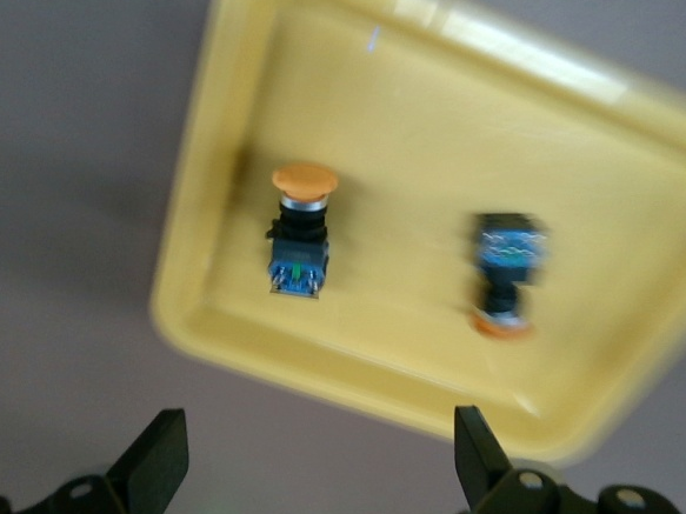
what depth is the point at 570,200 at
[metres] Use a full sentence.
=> The depth of the point at 570,200 is 0.28 metres.
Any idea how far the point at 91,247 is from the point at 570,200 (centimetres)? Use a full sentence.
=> The segment joining the point at 91,247 and the point at 570,200 has a length of 32 centimetres.
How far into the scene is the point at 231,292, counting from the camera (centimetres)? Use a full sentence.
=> Relative to the camera, the point at 231,292 sits at a depth of 33 centimetres.
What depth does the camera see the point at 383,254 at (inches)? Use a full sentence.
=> The depth of the point at 383,254 is 12 inches.
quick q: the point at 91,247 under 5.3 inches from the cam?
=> no
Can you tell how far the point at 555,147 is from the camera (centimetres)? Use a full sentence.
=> In this image, the depth of the point at 555,147 is roughly 27 centimetres.
